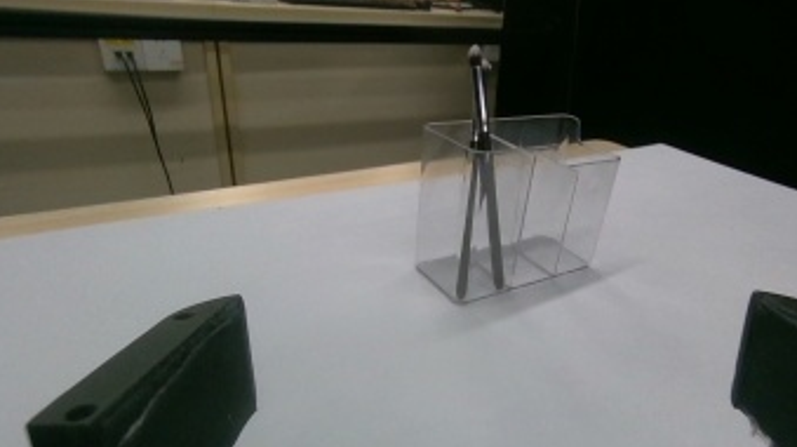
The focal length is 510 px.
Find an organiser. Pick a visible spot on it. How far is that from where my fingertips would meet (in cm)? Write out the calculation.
Where the fingertips would meet: pixel (486, 313), depth: about 11.4 cm
Organiser: pixel (513, 198), depth: about 30.4 cm
Forward = object depth - fingertip depth = 30.4 - 11.4 = 19.0 cm
Right of the fingertips: about 3.3 cm
Down from the fingertips: about -5.6 cm
Distance = sqrt(forward^2 + right^2 + down^2) = sqrt(19.0^2 + 3.3^2 + (-5.6)^2) = 20.1 cm
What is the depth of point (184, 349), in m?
0.072
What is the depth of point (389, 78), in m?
1.634
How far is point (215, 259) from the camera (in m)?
0.348
